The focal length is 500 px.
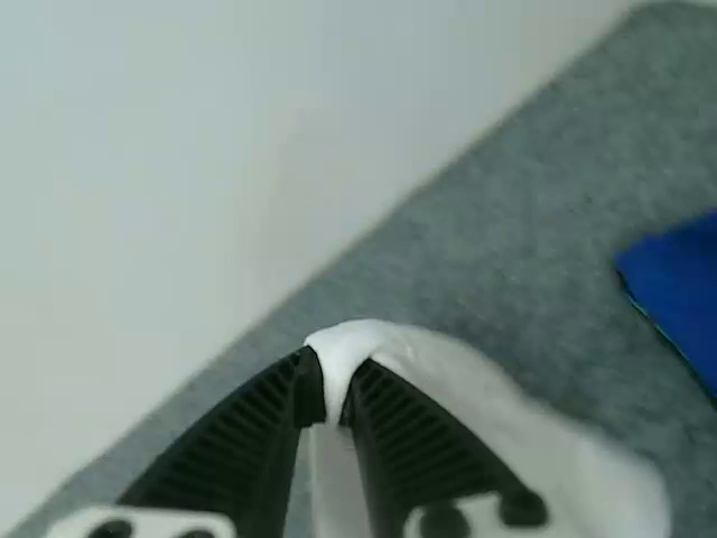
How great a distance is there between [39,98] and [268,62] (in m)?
0.154

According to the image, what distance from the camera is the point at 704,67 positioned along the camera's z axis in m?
0.500

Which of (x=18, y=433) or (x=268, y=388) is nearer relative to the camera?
(x=268, y=388)

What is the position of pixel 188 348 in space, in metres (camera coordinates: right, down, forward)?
(-0.155, 0.072, 0.469)

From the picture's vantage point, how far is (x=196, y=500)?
0.081m

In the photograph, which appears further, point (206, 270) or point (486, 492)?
point (206, 270)

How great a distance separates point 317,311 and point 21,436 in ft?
0.869

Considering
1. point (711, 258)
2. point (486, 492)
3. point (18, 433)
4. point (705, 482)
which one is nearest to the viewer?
point (486, 492)

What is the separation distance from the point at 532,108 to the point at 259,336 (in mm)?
379

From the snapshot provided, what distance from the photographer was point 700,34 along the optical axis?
53.2 centimetres

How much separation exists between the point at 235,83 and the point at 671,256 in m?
0.328

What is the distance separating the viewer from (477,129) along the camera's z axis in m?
0.550

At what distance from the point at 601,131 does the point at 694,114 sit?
3.10 inches

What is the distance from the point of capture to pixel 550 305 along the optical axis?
397 mm

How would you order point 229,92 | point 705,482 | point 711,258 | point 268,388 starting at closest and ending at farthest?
point 268,388
point 705,482
point 711,258
point 229,92

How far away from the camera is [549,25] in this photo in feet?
1.755

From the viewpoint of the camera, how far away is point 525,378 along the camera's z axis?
14.46 inches

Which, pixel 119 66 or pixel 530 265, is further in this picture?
pixel 530 265

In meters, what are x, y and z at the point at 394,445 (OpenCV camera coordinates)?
(0.007, 0.033, 0.094)

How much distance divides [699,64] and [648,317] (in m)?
0.310

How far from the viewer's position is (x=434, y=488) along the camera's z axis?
8.3cm

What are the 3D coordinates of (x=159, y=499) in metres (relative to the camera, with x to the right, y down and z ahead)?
(-0.031, 0.036, 0.080)

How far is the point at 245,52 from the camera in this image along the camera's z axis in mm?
364
